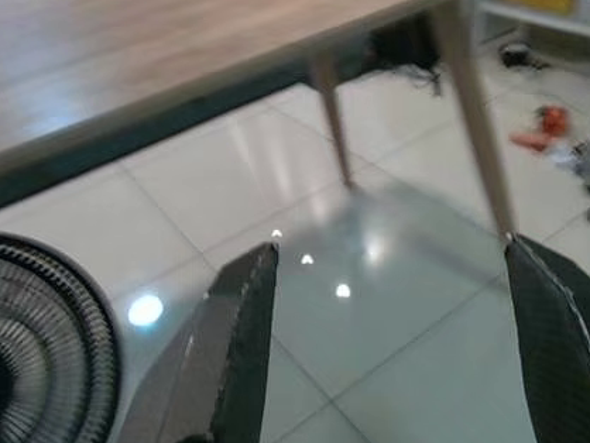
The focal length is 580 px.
What depth would a depth sensor at the camera report for the point at x=78, y=353? Reply in plain English.

The depth of the point at x=78, y=353 is 0.617 m.

is the camera less than 0.11 m away from the point at x=589, y=336
Write 1 for yes and 0 for no.

1

I need to know if the point at x=323, y=89 is closer than 0.9 m to the camera. Write 1 for yes and 0 for no.

0

Let me know the depth of the point at x=137, y=110. Reply in plain English.

The camera is separated from the point at x=137, y=110 by 0.466 m.

Is the point at x=239, y=270 located more distant from the camera compared to the point at x=182, y=38? Write 1 for yes and 0 for no.

0

Estimate the camera's range to the point at x=549, y=320. Reply in plain English.

The point at x=549, y=320 appears at a camera distance of 0.085 m.

